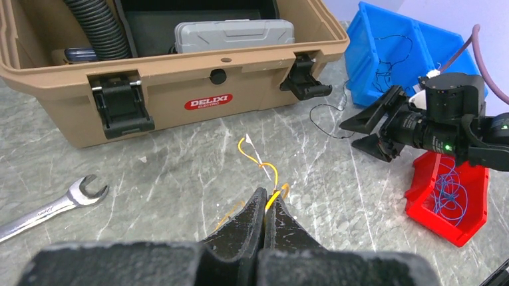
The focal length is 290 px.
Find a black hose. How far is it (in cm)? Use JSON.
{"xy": [112, 41], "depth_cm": 40.6}
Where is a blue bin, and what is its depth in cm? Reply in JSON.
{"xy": [398, 42], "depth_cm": 71.3}
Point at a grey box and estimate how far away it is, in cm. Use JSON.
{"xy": [212, 36], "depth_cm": 42.3}
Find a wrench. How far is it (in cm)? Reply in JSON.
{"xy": [77, 199], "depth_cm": 39.0}
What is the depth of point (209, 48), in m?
0.427
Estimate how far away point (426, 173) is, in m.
0.549
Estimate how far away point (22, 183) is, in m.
0.382
